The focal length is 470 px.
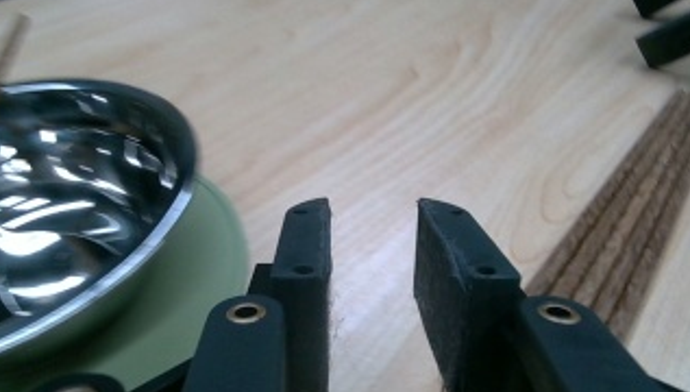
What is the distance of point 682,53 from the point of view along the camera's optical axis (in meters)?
0.298

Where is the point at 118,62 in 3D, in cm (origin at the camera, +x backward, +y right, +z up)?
(-31.6, -15.3, 9.1)

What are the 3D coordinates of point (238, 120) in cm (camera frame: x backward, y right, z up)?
(-26.5, -6.0, 4.2)

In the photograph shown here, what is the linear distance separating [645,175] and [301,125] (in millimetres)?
174

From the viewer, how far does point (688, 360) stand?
0.163 m

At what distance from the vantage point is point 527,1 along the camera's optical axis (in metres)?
0.397

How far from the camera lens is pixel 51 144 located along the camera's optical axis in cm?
19.1

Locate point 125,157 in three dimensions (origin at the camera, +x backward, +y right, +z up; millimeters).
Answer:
(-187, -89, 15)

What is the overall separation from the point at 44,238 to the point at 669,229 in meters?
0.254

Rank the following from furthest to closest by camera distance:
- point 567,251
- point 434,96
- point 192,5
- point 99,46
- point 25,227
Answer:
point 192,5
point 99,46
point 434,96
point 567,251
point 25,227

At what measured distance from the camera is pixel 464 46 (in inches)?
13.18

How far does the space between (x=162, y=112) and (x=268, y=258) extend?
0.231 ft

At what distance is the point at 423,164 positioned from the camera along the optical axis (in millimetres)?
238

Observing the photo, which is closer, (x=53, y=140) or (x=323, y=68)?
(x=53, y=140)

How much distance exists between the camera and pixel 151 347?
157mm

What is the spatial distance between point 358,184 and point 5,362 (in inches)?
6.00

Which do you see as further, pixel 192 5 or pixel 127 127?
pixel 192 5

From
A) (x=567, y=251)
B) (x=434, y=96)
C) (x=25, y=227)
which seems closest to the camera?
(x=25, y=227)

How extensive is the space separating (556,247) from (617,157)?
7.9 centimetres

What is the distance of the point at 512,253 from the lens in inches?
7.72

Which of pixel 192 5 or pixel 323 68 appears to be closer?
pixel 323 68

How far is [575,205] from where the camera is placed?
21.8 centimetres

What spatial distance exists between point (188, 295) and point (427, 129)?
0.153m
